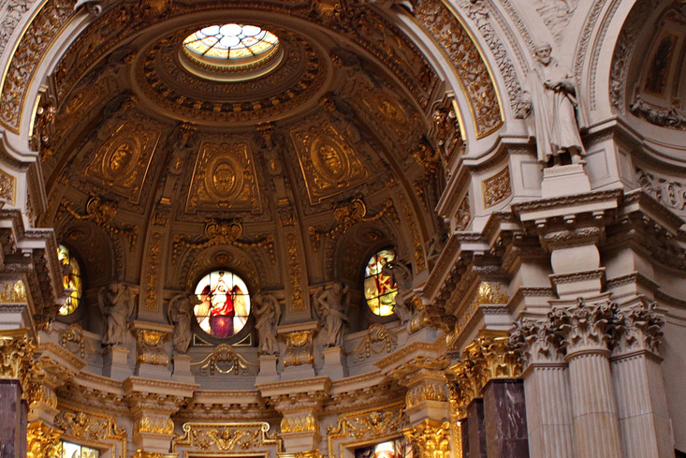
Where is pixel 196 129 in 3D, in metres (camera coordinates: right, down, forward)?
(-3.64, -2.45, 29.13)

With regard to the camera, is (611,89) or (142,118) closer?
(611,89)

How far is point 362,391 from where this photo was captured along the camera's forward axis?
28054mm

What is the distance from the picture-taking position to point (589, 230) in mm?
20066

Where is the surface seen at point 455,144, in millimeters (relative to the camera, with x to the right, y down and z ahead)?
(2143, -1614, 23320)

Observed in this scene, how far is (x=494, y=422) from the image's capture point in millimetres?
20286

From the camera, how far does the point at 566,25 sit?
73.5ft

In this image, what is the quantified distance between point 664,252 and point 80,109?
12.9 metres

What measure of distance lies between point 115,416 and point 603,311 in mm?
12975

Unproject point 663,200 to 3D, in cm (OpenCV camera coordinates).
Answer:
(576, -48, 2219)

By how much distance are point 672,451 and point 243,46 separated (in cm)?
1415

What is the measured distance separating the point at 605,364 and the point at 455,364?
132 inches

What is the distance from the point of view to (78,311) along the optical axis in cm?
2887

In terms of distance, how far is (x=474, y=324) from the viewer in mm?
21526

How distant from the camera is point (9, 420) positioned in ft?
61.3

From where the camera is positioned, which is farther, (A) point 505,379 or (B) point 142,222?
(B) point 142,222

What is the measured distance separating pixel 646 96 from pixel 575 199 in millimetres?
4205

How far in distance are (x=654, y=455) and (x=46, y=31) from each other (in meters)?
13.0

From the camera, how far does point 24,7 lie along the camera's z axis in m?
21.4

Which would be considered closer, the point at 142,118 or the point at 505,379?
the point at 505,379

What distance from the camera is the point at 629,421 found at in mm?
19205
